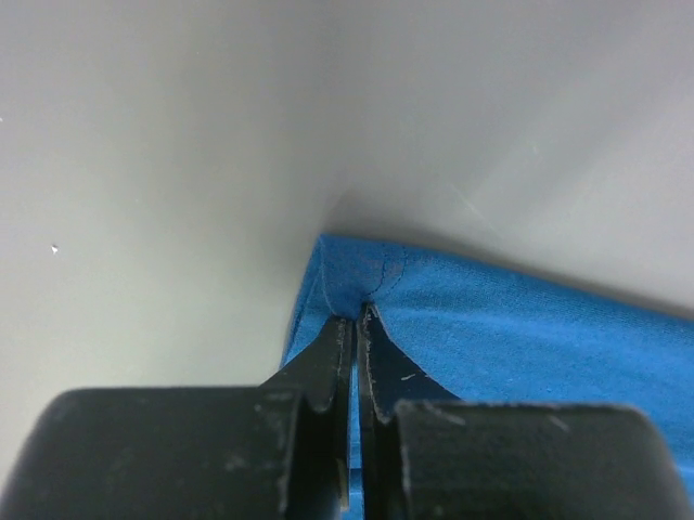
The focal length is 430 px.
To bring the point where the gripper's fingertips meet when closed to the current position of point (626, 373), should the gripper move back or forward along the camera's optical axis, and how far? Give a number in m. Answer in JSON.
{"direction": "forward", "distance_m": 0.022}

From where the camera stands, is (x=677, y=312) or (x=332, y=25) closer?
(x=332, y=25)

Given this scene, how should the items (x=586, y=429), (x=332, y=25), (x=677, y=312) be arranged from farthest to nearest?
(x=677, y=312)
(x=332, y=25)
(x=586, y=429)

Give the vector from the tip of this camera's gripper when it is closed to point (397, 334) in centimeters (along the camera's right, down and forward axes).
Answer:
(1.5, 0.8, 0.5)

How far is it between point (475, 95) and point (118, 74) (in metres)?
0.094

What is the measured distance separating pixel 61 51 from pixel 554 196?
142 millimetres

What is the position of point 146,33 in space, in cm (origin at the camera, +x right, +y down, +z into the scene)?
(-5.1, -5.7, 10.4)

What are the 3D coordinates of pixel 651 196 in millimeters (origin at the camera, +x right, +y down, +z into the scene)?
(92, -20, 129)

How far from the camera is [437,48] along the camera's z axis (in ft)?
0.346

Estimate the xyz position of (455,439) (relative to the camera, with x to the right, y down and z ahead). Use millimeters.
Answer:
(8, 13, 32)

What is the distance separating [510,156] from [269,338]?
106mm

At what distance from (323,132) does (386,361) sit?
2.54 inches

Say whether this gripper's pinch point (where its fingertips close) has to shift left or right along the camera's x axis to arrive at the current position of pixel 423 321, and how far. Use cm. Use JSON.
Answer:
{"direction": "right", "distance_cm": 2.4}

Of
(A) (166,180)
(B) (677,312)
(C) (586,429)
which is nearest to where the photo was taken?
(C) (586,429)

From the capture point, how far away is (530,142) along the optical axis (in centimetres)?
11.9

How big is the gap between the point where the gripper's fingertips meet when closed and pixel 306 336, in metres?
0.021

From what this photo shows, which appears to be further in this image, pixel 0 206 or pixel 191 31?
pixel 0 206

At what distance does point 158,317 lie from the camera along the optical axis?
0.156 m

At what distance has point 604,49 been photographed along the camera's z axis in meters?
0.106

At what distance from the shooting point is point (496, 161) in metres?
0.123

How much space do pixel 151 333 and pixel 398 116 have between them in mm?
121

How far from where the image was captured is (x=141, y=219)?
13.3 cm

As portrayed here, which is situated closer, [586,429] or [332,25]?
[586,429]

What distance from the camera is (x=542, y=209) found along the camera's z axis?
13.1 cm

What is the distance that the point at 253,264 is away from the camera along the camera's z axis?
0.468 ft

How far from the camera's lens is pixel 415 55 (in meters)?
0.106

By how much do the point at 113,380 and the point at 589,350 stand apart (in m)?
0.194
